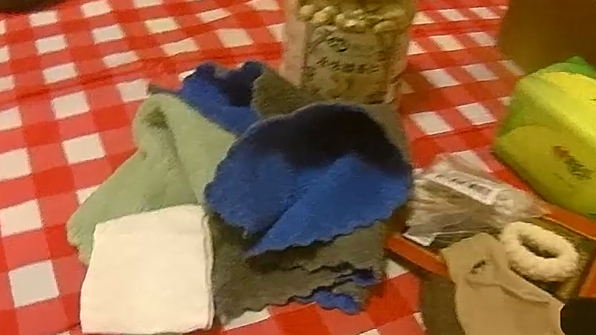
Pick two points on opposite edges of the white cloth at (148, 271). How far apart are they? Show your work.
Actual size ≈ 7.2 cm
Edges: (87, 273), (211, 269)
Apparent size = √((211 − 87)² + (273 − 269)²) = 124 px
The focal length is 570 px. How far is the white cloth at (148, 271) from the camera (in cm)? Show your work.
Depth = focal length × actual size ÷ apparent size = 570 × 7.2 ÷ 124 = 33.1 cm
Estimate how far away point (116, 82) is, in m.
0.448
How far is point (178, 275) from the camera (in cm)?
30.6
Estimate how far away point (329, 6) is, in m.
0.353
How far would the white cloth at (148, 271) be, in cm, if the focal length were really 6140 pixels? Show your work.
Depth = focal length × actual size ÷ apparent size = 6140 × 7.2 ÷ 124 = 356.5 cm
